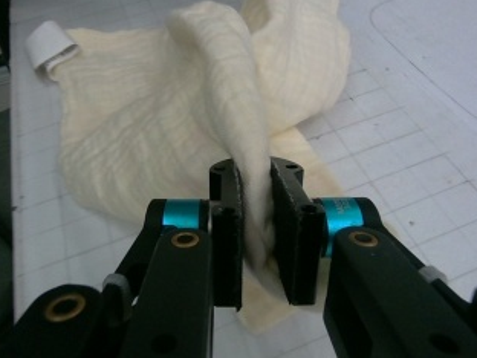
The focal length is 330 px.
How wide does the label measure?
A) 0.06 m
B) 0.03 m
B) 0.03 m
Depth estimate for the label, please.
A) 0.12 m
B) 0.48 m
C) 0.24 m
C) 0.24 m
